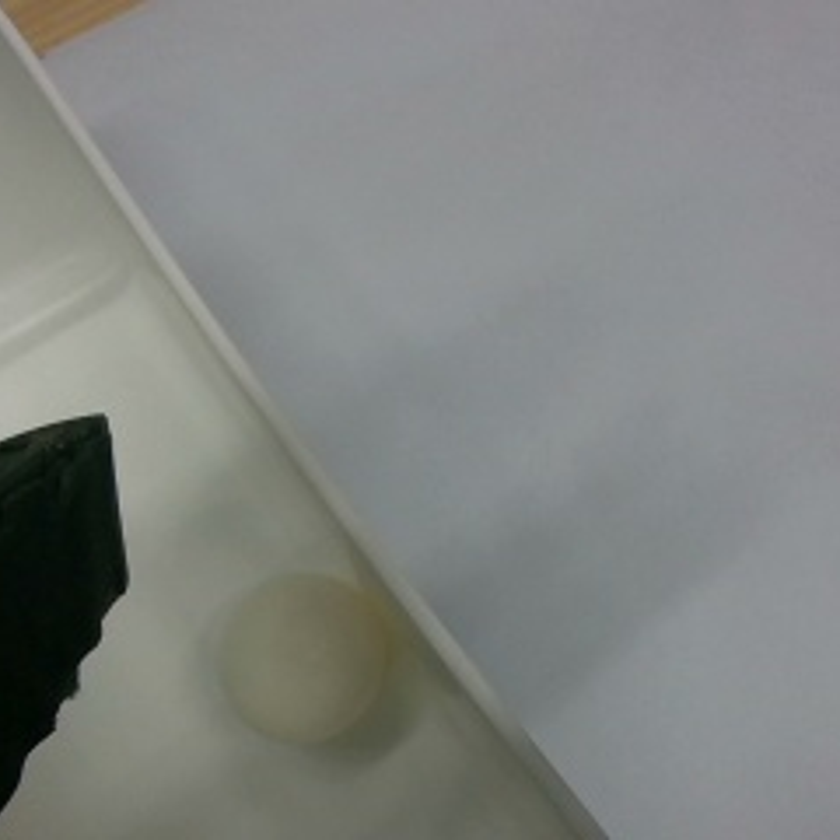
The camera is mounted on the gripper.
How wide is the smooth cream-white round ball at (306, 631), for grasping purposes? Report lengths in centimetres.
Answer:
4.5 cm or so.
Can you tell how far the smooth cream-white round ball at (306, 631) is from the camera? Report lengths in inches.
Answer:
About 8.1 in from the camera.
